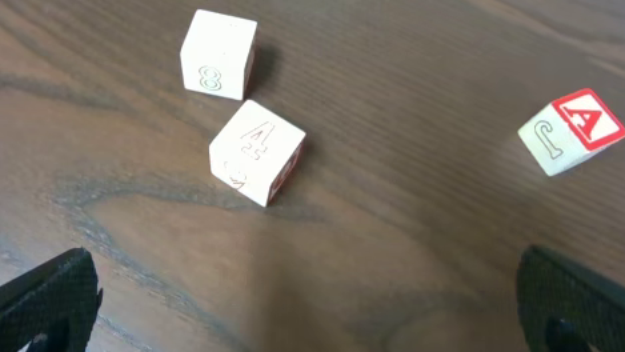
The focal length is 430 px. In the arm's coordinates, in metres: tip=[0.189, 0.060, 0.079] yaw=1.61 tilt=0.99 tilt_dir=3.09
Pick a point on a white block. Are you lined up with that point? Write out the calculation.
White block: at (255, 150)
Going straight down, the gripper lands at: (269, 331)
Gap right in the picture ≈ -0.011 m
Gap up in the picture ≈ 0.062 m
Picture right, in the arm's axes = (cos(yaw), sin(yaw)) = (cos(1.61), sin(1.61)) = (-0.039, 0.999)
Picture up, in the arm's axes = (-sin(yaw), cos(yaw)) = (-0.999, -0.039)
Move = gap right * picture right + gap up * picture up = -0.011 * (-0.039, 0.999) + 0.062 * (-0.999, -0.039) = (-0.062, -0.013) m
Target = tip + move = (0.189, 0.060) + (-0.062, -0.013) = (0.127, 0.047) m
Distance to move = sqrt((-0.062)^2 + (-0.013)^2) = 0.063 m
Lined up (within 0.02 m)? 0.063 >= 0.02, so no
